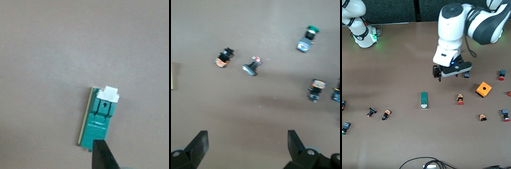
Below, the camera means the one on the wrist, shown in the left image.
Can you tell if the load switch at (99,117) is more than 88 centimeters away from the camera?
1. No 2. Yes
1
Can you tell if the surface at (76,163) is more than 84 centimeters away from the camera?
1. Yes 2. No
2
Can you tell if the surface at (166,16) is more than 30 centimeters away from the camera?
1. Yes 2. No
1
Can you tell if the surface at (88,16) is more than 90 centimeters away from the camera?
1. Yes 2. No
2
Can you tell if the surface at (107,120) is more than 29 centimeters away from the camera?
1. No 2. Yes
2
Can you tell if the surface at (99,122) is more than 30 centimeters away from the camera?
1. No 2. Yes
2
